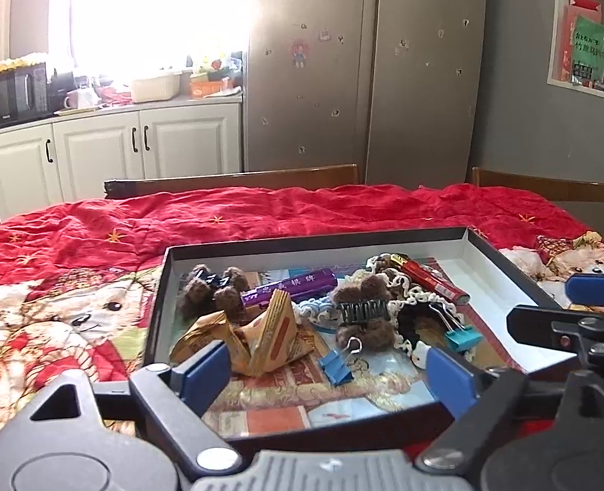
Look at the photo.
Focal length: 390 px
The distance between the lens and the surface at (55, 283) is 35.5 cm.
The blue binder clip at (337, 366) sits 26.1 cm from the camera.
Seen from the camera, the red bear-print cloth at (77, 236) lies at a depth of 43.7 cm.
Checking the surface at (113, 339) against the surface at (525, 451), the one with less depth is the surface at (525, 451).
